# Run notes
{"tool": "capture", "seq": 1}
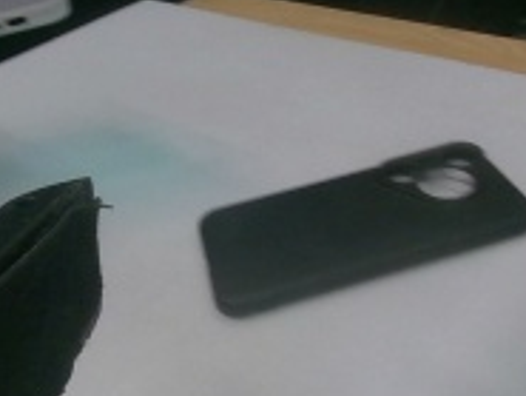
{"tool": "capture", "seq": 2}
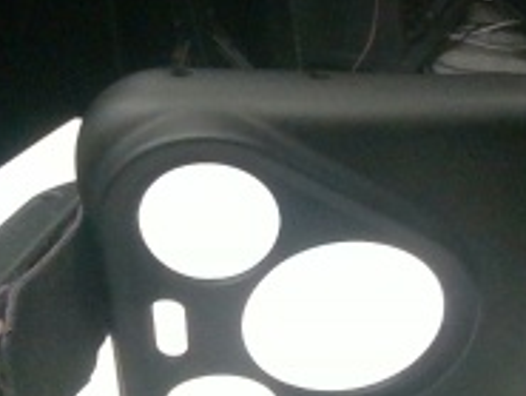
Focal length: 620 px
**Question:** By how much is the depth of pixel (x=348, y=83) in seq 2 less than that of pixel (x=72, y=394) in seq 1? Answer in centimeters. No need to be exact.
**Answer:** 19

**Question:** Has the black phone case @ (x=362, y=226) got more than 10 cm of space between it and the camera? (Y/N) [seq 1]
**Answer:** Y.

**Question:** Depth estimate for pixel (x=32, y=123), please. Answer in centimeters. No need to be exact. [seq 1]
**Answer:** 48

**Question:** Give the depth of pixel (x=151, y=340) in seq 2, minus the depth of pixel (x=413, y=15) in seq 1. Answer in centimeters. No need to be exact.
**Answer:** -150

